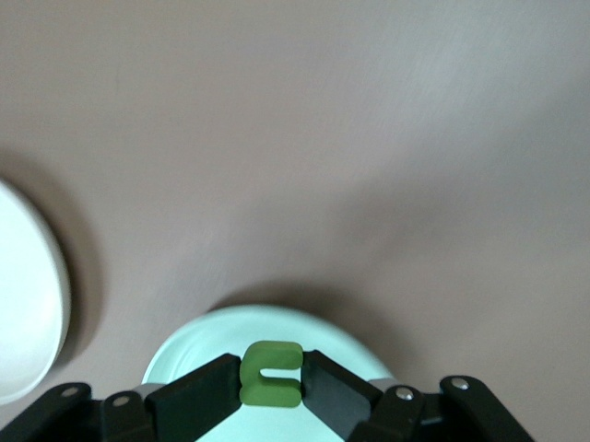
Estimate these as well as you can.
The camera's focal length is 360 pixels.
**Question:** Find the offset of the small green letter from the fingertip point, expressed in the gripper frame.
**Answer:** 4 mm to the left, 4 mm down and 24 mm back to reach the small green letter.

